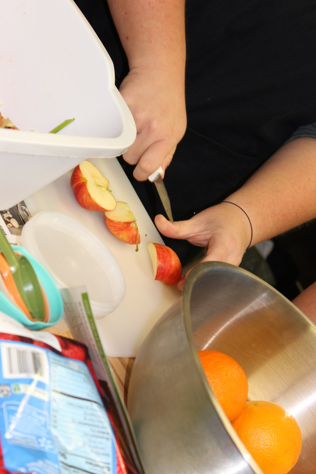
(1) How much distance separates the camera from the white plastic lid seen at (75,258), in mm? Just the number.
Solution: 533
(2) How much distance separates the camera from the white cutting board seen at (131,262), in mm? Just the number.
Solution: 617
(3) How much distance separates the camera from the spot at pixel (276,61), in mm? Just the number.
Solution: 719
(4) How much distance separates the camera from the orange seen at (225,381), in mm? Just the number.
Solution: 425
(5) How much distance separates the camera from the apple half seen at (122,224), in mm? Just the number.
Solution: 601
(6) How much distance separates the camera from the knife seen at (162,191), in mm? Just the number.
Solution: 648
